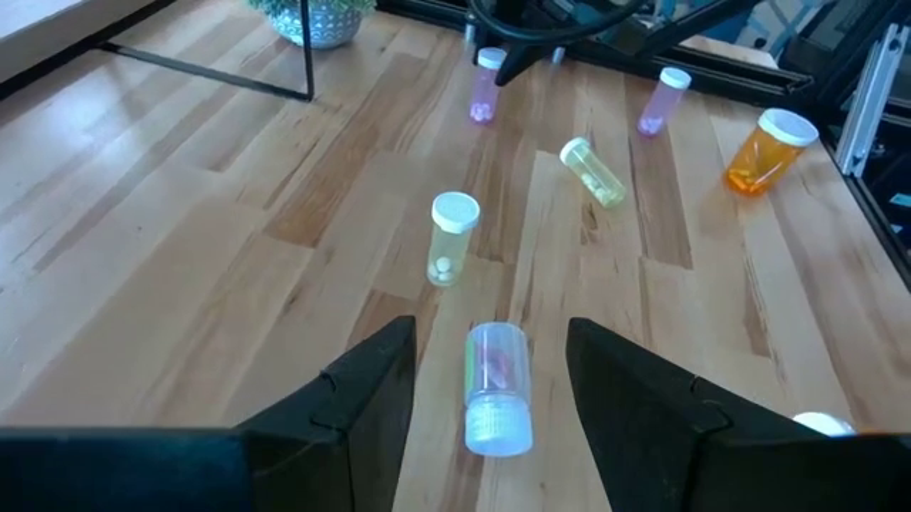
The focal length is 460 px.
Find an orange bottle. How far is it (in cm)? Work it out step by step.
Position in the image: (783, 135)
Edge pixels: (750, 137), (786, 170)
Apparent size = √((786 - 750)² + (170 - 137)²) = 49 px
Real size ≈ 4.1 cm
Depth = focal length · real size / apparent size = 460 · 4.1 / 49 = 38.5 cm
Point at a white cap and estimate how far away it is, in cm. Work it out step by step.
Position in the image: (457, 208)
Edge pixels: (432, 213), (478, 213)
Apparent size = 478 - 432 = 46 px
Real size ≈ 2.6 cm
Depth = focal length · real size / apparent size = 460 · 2.6 / 46 = 26.0 cm
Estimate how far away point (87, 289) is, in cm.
26.0
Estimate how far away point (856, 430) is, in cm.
27.4
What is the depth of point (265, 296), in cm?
27.5
